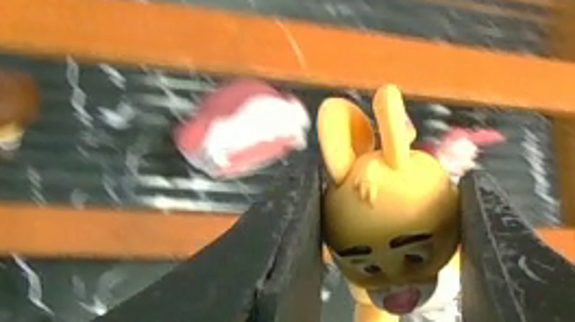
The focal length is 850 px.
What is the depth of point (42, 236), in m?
0.354
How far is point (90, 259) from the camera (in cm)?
38.1
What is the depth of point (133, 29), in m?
0.260
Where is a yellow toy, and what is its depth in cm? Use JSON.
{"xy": [393, 201], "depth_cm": 13.0}
